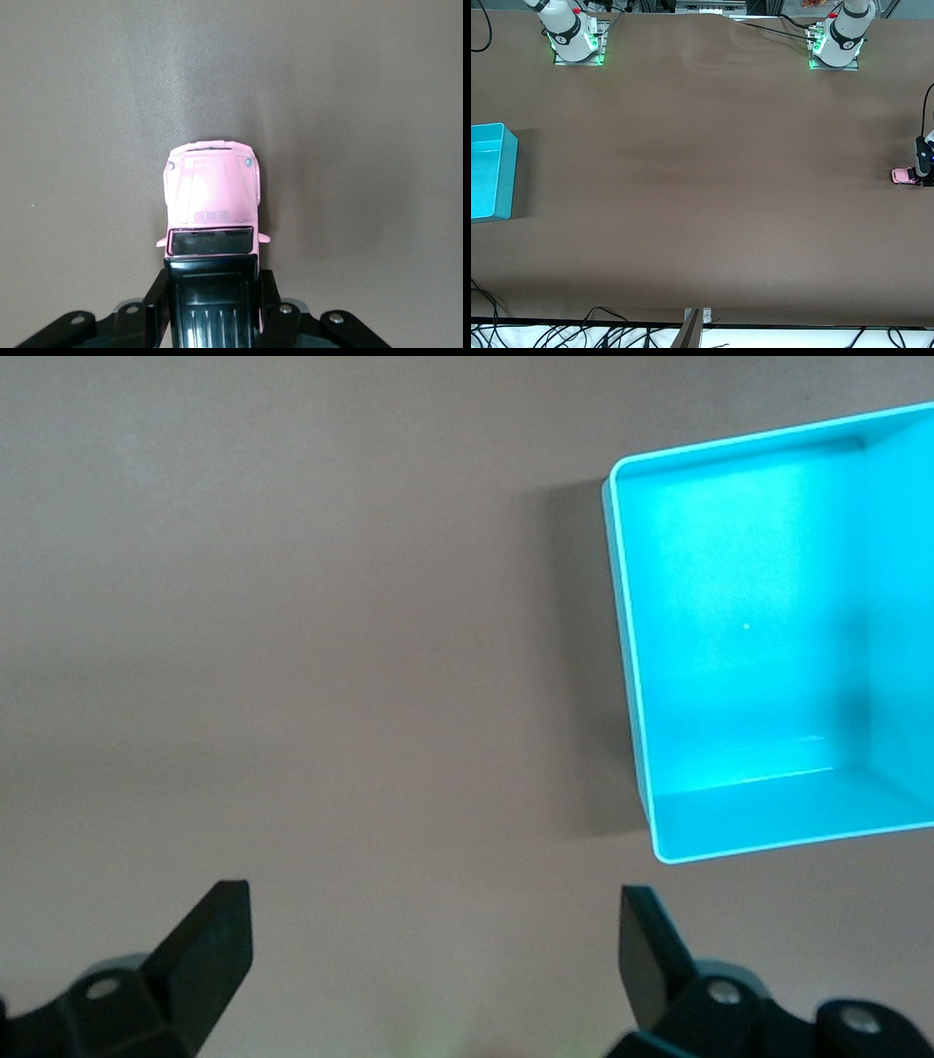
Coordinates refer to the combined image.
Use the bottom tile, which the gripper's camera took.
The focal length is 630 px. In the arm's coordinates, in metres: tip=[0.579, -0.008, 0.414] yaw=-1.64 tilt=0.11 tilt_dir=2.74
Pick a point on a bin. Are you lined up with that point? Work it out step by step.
Bin: pixel (772, 437)
Where the gripper would land: (481, 635)
Error right in the picture ≈ 0.208 m
Error up in the picture ≈ 0.153 m
Picture right, in the arm's axes = (cos(yaw), sin(yaw)) = (cos(-1.64), sin(-1.64)) = (-0.069, -0.998)
Picture up, in the arm's axes = (-sin(yaw), cos(yaw)) = (0.998, -0.069)
Move = error right × picture right + error up × picture up = 0.208 × (-0.069, -0.998) + 0.153 × (0.998, -0.069) = (0.138, -0.218) m
Target = tip + move = (0.579, -0.008) + (0.138, -0.218) = (0.717, -0.226) m
Length of the move = √(0.138² + (-0.218)²) = 0.258 m
Lined up (within 0.02 m)? 0.258 ≥ 0.02, so no
